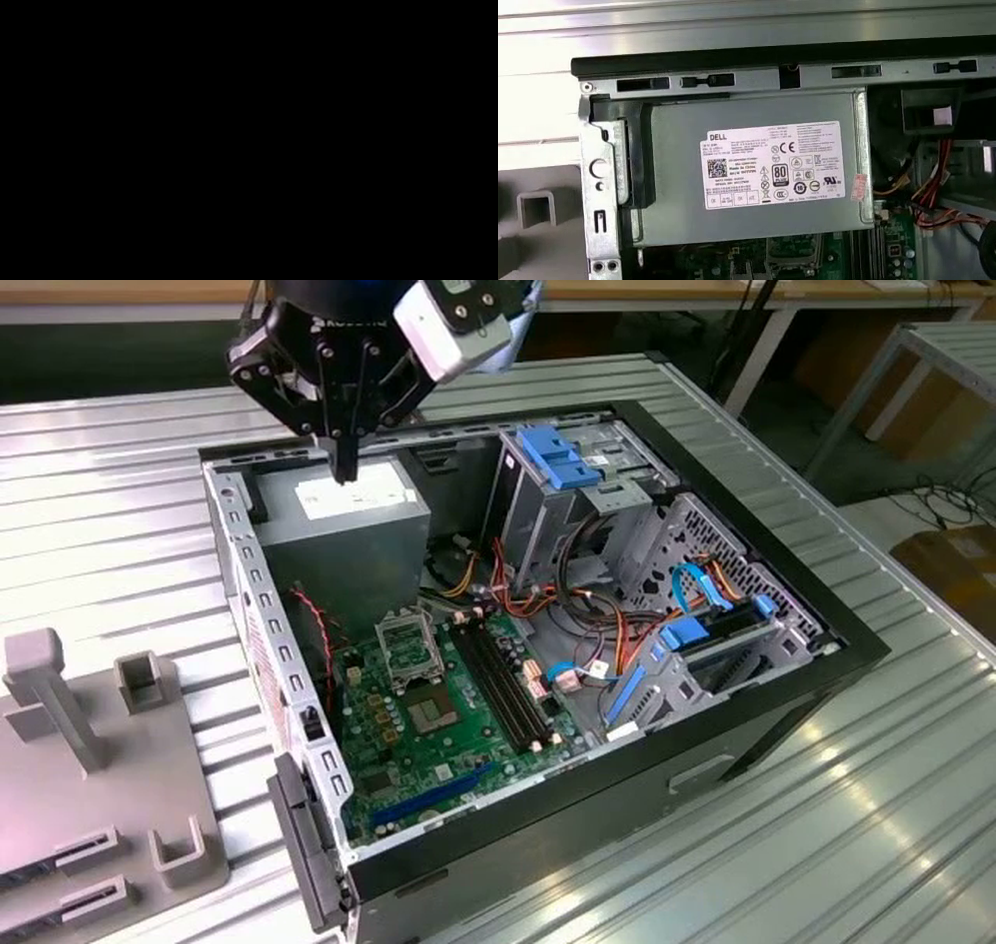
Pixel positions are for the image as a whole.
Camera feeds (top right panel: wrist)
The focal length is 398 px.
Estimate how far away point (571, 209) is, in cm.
35.7
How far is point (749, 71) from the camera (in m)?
0.206
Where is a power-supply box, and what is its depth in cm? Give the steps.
Pixel: (756, 172)
Endpoints: (655, 173), (867, 159)
Size in pixels = √((867 - 655)² + (173 - 159)²) = 212 px
True size ≈ 11.7 cm
Distance = focal length × true size / size in pixels = 398 × 11.7 / 212 = 22.0 cm
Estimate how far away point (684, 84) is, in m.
0.204
